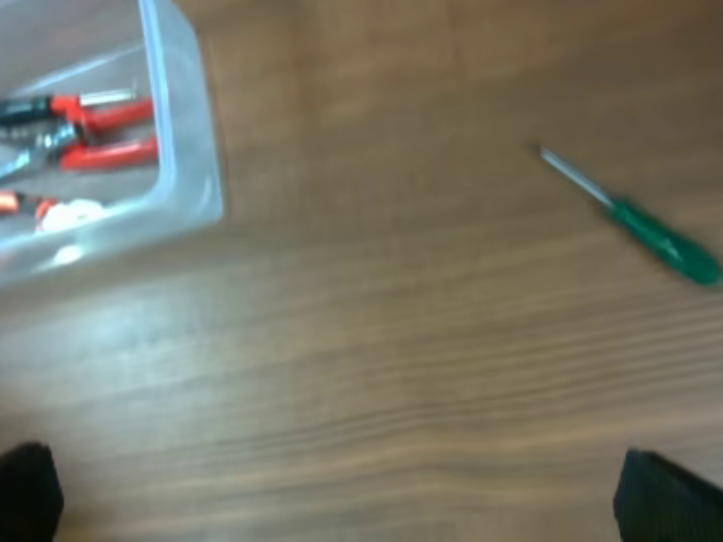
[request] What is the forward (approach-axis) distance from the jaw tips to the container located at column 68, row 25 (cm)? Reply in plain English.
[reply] The remaining forward travel before the fingers are even with the container is 39.1 centimetres.
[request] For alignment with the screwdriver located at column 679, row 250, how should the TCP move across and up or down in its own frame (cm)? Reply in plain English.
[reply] In the gripper frame, pointing the fingers straight at the screwdriver located at column 679, row 250 calls for a shift of 19.9 centimetres right and 6.1 centimetres down.
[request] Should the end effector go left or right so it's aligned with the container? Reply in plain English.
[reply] To bring the tool in line with the container, nudge it left.
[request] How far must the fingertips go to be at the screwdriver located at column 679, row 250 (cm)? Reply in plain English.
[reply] The distance separating the screwdriver from the fingertips is 31.6 centimetres.
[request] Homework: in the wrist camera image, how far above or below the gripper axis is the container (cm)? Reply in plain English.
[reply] In the gripper frame, the container's up/down displacement from the approach line is 5.6 centimetres up.
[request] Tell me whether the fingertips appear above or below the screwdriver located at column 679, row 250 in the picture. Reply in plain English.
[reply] The fingertips appear below the screwdriver located at column 679, row 250 in the picture.
